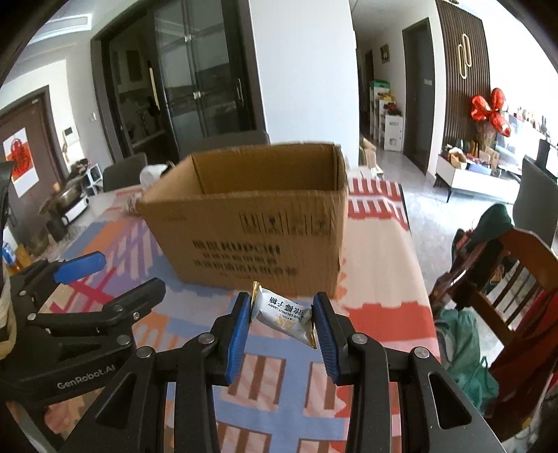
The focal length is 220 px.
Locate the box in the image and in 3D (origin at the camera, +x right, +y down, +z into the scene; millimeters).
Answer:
[251,223], at (-28, -15, 193)

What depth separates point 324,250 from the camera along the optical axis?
0.200 m

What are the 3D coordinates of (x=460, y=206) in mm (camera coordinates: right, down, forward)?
(1802, -342, 1600)

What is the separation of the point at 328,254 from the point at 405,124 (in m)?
3.384

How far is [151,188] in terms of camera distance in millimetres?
228

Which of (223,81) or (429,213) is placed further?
(429,213)

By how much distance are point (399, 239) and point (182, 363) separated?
354mm

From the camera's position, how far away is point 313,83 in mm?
1015

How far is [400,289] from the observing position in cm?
25.0

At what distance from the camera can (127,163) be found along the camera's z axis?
80.6 centimetres

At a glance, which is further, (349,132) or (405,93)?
(405,93)

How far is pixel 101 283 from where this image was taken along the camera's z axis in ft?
1.026

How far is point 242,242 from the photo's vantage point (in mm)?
214

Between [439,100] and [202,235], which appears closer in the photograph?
[202,235]

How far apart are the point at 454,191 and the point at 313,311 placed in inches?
89.63

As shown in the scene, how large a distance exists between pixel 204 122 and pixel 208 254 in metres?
1.512

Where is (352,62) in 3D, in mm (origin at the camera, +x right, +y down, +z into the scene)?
(410, -1031, 883)

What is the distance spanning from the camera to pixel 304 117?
3.827 ft

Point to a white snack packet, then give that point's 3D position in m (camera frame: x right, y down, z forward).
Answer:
(281,315), at (0.000, 0.042, 0.114)
